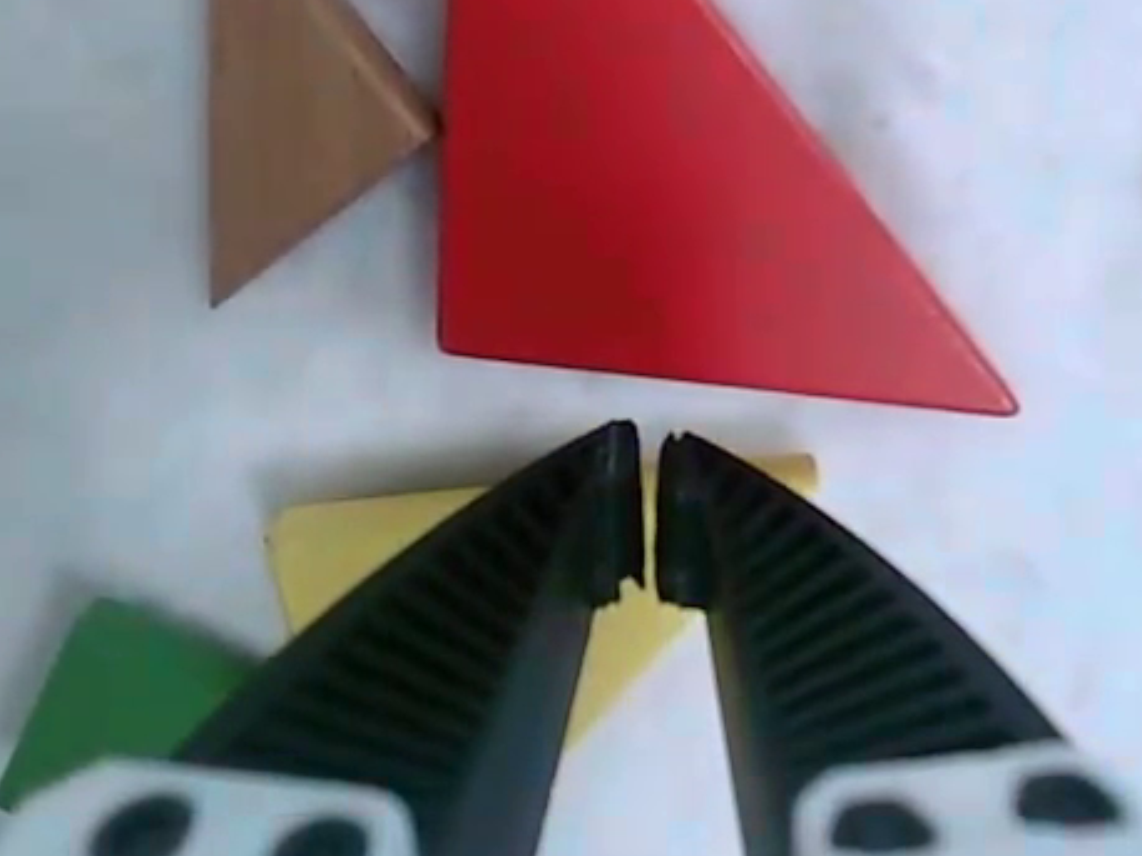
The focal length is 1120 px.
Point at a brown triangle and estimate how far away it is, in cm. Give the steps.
Location: (282, 85)
Opposite edges: (207, 84), (416, 84)
Size in the image = 416 − 207 = 209 px
Physical size ≈ 2.1 cm
Distance = focal length × physical size ÷ size in the image = 1120 × 2.1 ÷ 209 = 11.3 cm
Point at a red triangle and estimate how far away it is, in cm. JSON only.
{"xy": [643, 200], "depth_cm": 11.9}
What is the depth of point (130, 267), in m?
0.131
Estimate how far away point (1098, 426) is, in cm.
13.2
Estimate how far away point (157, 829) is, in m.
0.074
